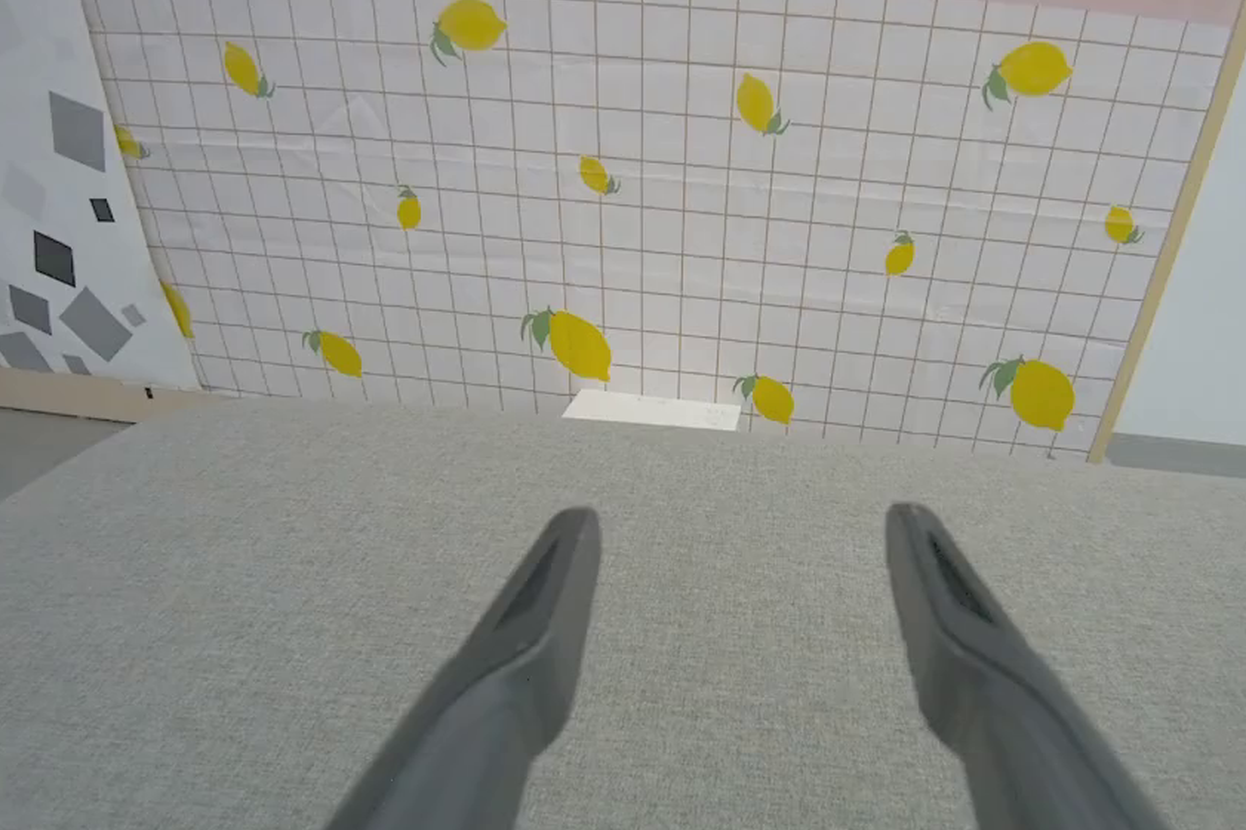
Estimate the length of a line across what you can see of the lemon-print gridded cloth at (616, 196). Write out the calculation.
Actual size ≈ 114.3 cm
Edge pixels: (127, 158), (1162, 239)
Size in the image = sqrt((1162 - 127)^2 + (239 - 158)^2) = 1038 px
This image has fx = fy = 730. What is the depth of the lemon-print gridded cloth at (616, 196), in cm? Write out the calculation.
Distance from the camera = focal length * actual size / size in the image = 730 * 114.3 / 1038 = 80.4 cm
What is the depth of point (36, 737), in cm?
22.2
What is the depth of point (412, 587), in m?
0.289
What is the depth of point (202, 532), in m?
0.317
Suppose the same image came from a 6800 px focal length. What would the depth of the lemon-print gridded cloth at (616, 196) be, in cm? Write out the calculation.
Distance from the camera = focal length * actual size / size in the image = 6800 * 114.3 / 1038 = 748.8 cm
